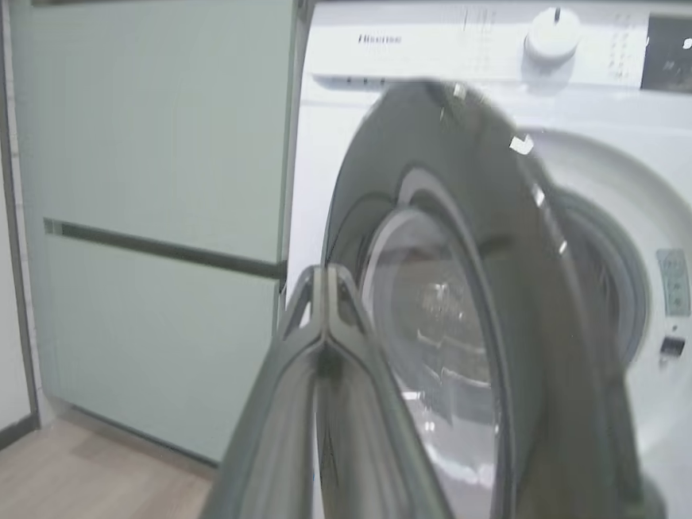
Not the length, the width: how wide is the control dial?
57 mm
From the camera, how far is the white washing machine?
400 mm
